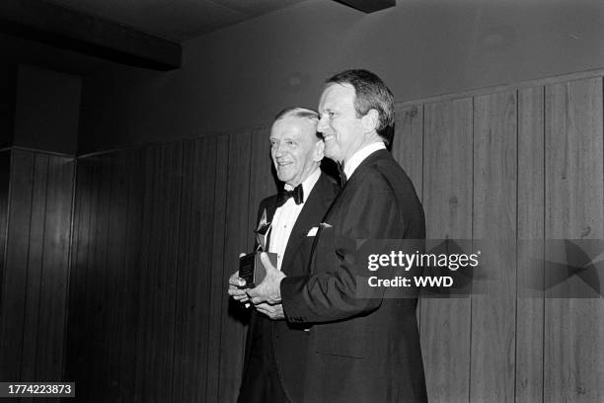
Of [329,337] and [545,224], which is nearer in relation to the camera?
[329,337]

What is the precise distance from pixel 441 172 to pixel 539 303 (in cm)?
79

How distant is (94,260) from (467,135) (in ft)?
11.7

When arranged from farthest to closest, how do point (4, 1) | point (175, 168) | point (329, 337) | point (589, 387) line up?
point (175, 168) > point (4, 1) > point (589, 387) > point (329, 337)

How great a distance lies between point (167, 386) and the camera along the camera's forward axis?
4754 millimetres

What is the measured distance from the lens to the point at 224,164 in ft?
15.0

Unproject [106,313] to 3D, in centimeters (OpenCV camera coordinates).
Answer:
(-157, 90, 539)

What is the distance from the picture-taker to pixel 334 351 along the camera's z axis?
2.02 metres

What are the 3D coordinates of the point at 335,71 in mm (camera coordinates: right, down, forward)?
(193, -758, 3938)

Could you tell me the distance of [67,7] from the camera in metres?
4.52

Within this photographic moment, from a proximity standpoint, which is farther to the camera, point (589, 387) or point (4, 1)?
point (4, 1)

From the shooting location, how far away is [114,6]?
14.7 ft

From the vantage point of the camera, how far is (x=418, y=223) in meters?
2.08

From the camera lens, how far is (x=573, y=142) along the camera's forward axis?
2.87 meters

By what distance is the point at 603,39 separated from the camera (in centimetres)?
283

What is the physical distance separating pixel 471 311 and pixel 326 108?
1428mm

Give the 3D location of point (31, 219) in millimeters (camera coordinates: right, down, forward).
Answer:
(-2301, 155, 5727)

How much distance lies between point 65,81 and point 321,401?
4.84 meters

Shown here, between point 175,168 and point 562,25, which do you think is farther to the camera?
point 175,168

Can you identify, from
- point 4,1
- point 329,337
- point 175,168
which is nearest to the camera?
point 329,337

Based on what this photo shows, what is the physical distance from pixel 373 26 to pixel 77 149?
11.0ft

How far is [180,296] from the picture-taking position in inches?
187

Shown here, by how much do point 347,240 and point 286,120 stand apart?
99 cm
